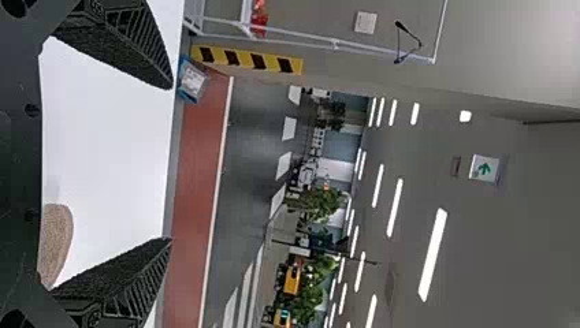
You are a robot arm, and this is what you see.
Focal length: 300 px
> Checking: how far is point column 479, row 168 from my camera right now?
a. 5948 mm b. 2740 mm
b. 2740 mm
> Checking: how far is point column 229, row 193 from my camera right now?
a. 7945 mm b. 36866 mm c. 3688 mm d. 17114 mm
c. 3688 mm
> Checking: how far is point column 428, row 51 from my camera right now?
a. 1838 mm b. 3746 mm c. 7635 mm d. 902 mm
a. 1838 mm
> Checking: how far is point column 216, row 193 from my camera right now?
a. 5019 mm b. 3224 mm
b. 3224 mm
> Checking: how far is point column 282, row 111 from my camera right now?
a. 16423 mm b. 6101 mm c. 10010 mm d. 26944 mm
b. 6101 mm
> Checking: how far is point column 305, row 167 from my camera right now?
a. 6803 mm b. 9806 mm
b. 9806 mm
